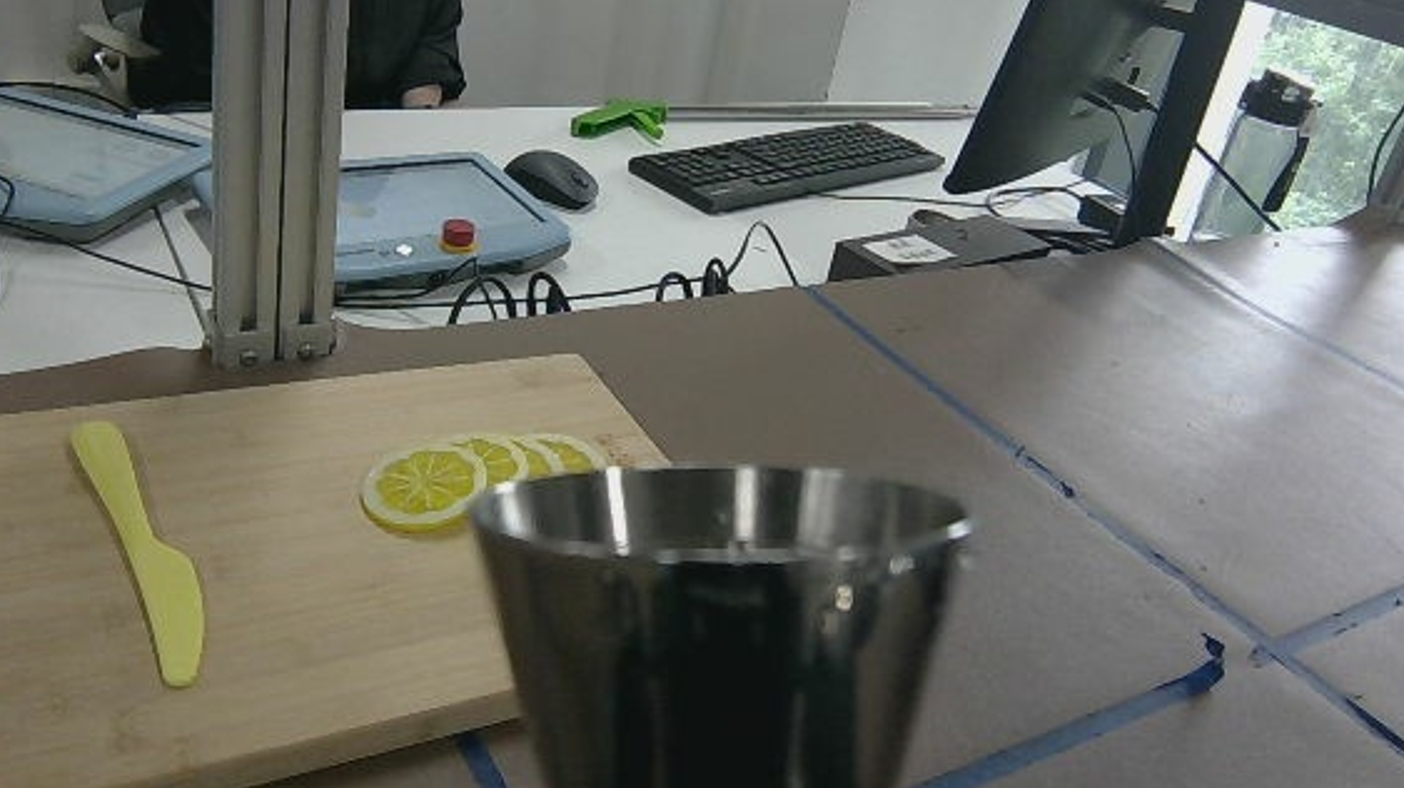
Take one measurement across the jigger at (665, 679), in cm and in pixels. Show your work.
Actual size: about 7.5 cm
Edges: (514, 679), (921, 679)
Apparent size = 921 - 514 = 407 px
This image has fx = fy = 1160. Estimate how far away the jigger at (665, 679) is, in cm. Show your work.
Depth = focal length * actual size / apparent size = 1160 * 7.5 / 407 = 21.4 cm
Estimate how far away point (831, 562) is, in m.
0.194
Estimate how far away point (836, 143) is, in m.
1.496
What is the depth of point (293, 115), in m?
0.594
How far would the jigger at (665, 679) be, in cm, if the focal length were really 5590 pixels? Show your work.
Depth = focal length * actual size / apparent size = 5590 * 7.5 / 407 = 103.0 cm
